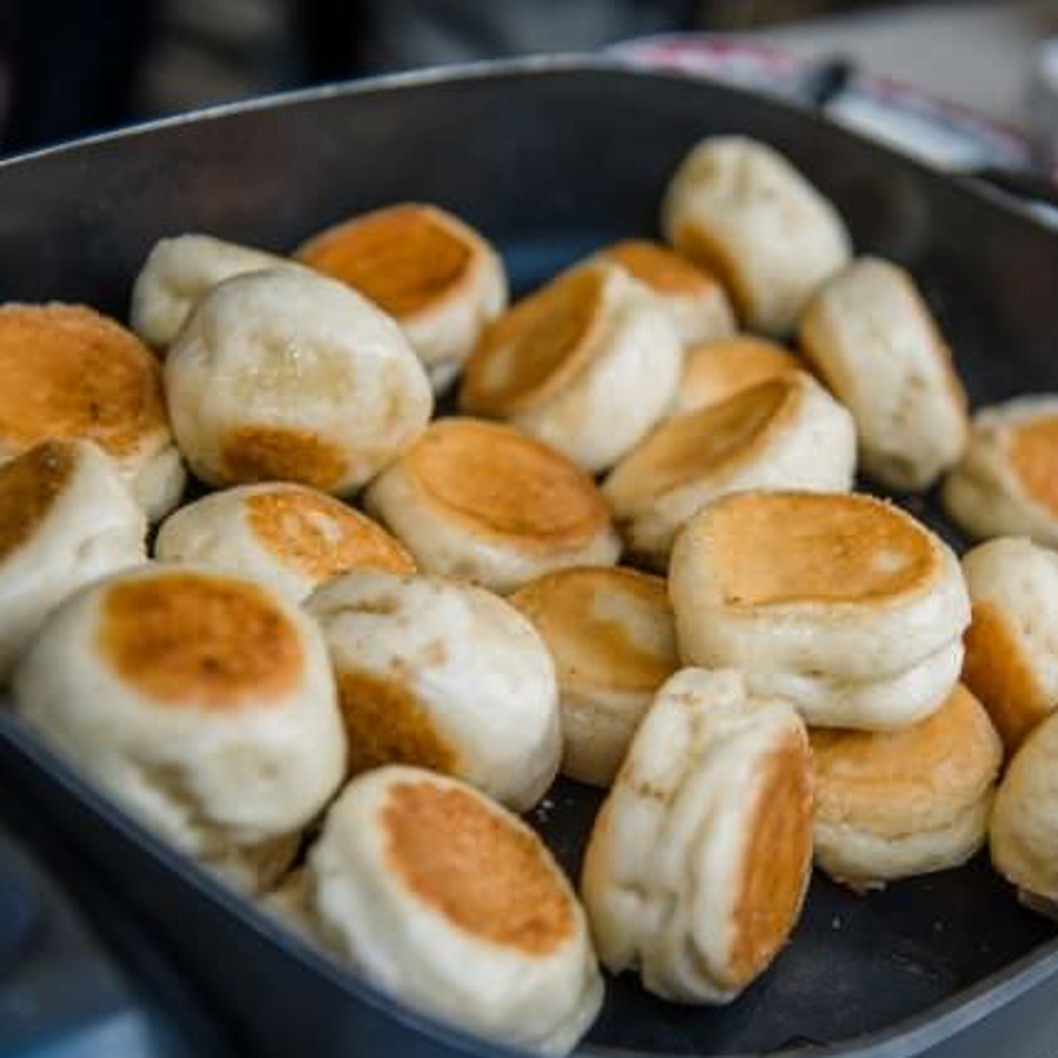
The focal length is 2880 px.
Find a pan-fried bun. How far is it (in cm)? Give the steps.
Location: (702, 841)
Opposite edges: (670, 997), (737, 675)
Span in pixels = √((737 - 670)² + (997 - 675)²) = 329 px
Physical span ≈ 5.8 cm
Depth = focal length × physical span / span in pixels = 2880 × 5.8 / 329 = 50.8 cm
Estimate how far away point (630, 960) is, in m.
0.517
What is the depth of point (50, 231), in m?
0.633
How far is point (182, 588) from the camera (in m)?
0.497
